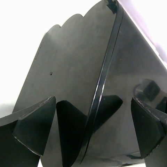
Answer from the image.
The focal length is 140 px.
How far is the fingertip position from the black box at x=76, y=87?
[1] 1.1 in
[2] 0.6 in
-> [1]
